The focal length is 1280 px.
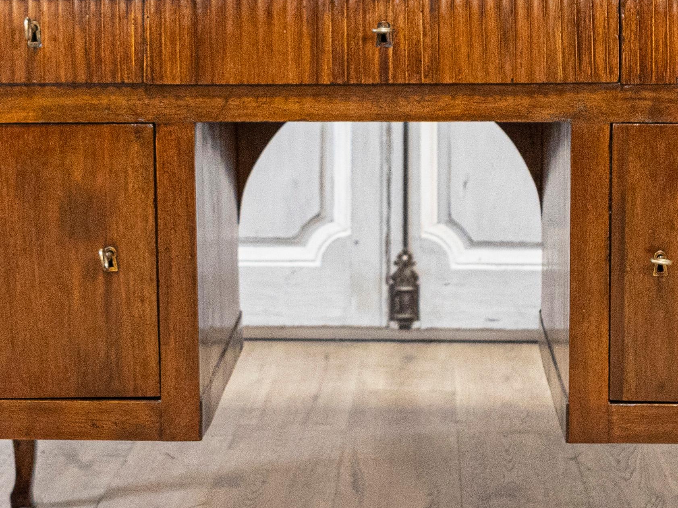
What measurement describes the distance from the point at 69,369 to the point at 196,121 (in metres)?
0.36

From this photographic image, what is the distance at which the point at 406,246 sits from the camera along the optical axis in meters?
3.43

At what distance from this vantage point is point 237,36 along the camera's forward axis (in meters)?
1.60

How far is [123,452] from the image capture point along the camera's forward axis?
2.45m

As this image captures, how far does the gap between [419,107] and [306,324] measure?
190cm

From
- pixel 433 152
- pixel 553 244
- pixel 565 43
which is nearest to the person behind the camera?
pixel 565 43

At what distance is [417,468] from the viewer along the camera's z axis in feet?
7.70

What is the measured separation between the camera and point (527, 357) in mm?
3247

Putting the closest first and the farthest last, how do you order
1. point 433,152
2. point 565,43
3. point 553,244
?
point 565,43 → point 553,244 → point 433,152

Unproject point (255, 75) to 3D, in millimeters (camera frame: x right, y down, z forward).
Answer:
(-104, -223, 1600)

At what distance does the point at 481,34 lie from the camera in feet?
5.20

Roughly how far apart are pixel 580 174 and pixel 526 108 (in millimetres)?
107

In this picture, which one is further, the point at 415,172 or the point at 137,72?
the point at 415,172

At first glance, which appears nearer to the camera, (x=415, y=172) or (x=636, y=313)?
(x=636, y=313)

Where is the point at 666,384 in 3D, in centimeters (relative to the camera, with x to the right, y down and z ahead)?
(41, 16, 161)

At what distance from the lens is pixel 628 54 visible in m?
1.57

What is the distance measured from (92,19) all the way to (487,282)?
1.99 m

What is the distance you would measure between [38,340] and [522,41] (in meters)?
0.72

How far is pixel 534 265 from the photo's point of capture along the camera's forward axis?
134 inches

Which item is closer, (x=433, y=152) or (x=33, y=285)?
(x=33, y=285)

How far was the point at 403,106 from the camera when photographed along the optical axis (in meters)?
1.61

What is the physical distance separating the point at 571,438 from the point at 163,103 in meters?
0.67

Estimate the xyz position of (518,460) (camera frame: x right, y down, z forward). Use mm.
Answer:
(335, 386, 2386)
